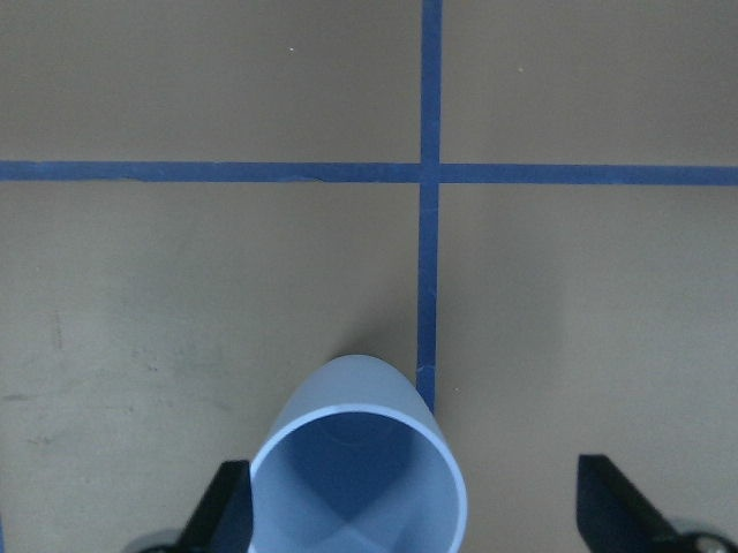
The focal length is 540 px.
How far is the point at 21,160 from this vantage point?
0.265 meters

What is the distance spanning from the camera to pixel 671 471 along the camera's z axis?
29.2 centimetres

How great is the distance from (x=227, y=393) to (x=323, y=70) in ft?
0.562

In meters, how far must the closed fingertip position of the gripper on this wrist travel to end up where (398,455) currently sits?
0.112

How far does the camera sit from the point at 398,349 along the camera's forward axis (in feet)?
0.919

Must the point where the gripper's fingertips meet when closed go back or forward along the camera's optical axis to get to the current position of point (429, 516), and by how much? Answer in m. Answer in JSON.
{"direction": "forward", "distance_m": 0.051}

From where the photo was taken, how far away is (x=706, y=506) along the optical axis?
0.295 m

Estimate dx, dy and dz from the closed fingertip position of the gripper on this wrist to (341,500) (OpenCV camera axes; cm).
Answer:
(-2.5, 4.2, 7.9)

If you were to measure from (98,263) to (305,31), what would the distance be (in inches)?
6.09

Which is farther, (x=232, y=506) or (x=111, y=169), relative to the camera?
(x=111, y=169)

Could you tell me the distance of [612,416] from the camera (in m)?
0.287

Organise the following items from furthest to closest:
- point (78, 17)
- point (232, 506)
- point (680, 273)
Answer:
point (680, 273) → point (78, 17) → point (232, 506)

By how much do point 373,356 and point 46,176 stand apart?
18.7 cm

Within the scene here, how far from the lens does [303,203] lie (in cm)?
26.9

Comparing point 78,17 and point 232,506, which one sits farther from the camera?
point 78,17

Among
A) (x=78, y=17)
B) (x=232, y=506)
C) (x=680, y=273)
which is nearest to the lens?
(x=232, y=506)

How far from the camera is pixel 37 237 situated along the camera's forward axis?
270mm

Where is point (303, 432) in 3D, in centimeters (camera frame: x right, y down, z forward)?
(-3.3, 7.7, 26.6)

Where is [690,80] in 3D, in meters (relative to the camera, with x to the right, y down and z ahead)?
(0.157, -0.097, 0.262)

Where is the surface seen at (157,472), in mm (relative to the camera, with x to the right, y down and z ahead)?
(-115, 106, 288)

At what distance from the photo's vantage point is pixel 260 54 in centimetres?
25.9

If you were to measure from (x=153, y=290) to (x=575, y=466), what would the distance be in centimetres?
24.3

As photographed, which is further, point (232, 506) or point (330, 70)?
point (330, 70)

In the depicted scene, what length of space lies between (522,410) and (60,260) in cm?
25.2

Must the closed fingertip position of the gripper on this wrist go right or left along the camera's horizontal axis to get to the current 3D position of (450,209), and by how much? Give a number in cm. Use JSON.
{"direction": "right", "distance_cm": 2.8}

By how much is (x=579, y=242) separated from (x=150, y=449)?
0.821ft

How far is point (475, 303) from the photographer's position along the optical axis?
27.8 cm
